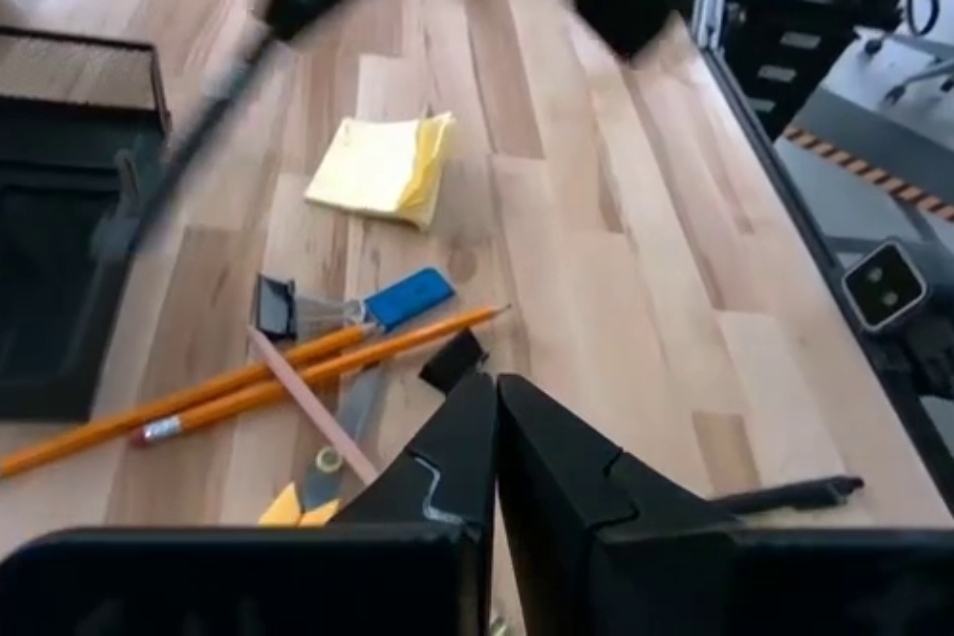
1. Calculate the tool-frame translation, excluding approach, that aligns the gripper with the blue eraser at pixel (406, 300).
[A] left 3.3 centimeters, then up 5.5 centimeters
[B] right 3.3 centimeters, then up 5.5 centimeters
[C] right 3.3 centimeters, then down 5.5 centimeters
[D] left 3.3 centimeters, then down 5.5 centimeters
D
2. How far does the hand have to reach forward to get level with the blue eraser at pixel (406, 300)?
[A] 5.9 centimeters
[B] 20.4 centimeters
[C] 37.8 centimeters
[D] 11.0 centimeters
B
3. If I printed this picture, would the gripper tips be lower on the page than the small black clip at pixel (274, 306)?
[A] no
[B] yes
B
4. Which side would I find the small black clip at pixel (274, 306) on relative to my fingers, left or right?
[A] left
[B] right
A
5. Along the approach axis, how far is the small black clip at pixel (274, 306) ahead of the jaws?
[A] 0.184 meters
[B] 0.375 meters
A
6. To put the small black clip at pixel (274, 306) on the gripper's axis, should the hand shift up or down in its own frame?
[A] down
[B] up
A
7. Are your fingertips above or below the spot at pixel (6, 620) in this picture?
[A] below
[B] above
B
